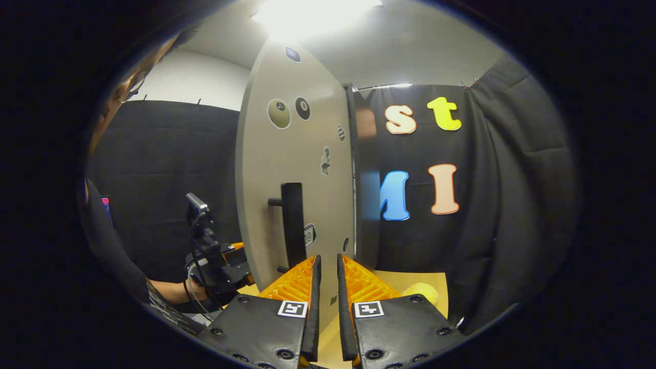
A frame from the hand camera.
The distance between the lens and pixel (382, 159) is 83.6 centimeters.
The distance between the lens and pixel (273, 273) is 14.8 centimeters.
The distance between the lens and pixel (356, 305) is 6.1 centimeters.
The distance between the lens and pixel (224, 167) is 101.5 centimeters.
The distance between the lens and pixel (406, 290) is 46.3 centimeters.
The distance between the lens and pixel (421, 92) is 74.6 centimeters.
